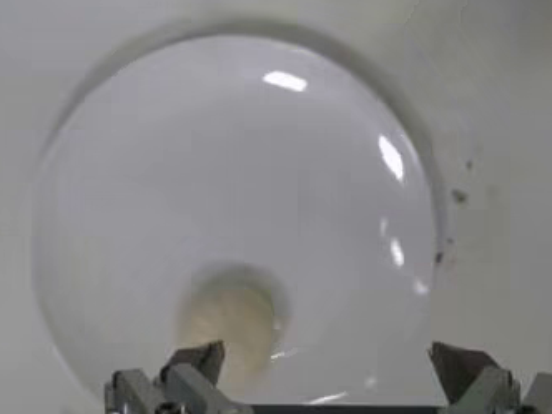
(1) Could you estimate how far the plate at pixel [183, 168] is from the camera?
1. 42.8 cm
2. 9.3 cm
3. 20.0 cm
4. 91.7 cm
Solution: 1
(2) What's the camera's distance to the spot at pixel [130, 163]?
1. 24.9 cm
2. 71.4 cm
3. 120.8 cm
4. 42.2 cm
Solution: 4
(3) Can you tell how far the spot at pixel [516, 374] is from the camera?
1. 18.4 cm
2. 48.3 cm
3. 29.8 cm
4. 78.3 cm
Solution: 2
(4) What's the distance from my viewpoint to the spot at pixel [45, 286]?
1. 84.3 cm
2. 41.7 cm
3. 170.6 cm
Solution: 2
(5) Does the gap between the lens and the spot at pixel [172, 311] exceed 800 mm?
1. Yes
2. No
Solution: 2
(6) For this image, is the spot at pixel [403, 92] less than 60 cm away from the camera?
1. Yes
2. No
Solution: 1
